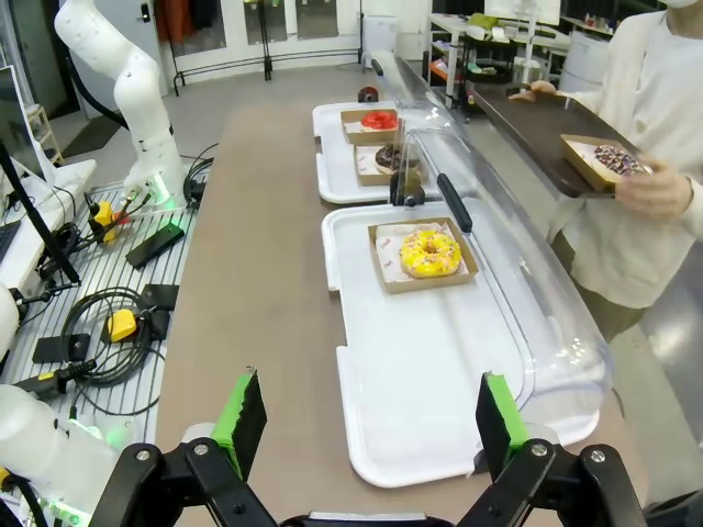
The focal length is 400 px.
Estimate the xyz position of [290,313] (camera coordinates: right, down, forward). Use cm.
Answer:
(-8.8, 5.8, 56.4)

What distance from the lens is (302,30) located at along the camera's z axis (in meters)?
3.637

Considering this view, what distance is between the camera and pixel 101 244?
91.3 centimetres

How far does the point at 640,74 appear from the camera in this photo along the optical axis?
49.7 cm

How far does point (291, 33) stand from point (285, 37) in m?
0.085

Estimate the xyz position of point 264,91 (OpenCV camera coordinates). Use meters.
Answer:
(-0.828, -1.701, 3.424)

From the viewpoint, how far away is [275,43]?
12.095 ft

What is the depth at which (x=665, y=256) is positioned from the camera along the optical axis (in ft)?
1.832

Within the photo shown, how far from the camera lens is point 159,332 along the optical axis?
27.58 inches

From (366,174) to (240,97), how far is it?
312.1 cm

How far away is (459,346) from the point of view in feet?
1.674

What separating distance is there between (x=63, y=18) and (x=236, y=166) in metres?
0.574

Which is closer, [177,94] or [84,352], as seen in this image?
[84,352]

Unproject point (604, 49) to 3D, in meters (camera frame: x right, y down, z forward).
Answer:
(2.041, -1.805, 2.402)

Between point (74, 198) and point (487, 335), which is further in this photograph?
point (74, 198)

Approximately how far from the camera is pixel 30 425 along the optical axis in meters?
0.333

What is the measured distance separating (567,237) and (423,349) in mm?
481

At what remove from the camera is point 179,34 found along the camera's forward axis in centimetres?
318.1

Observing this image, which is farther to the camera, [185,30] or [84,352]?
[185,30]

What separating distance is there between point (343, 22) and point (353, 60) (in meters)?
0.466

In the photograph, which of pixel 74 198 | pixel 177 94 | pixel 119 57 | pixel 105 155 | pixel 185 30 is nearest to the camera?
pixel 119 57

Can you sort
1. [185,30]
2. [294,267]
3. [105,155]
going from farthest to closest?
[185,30]
[105,155]
[294,267]

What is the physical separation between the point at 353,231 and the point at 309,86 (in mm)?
3308
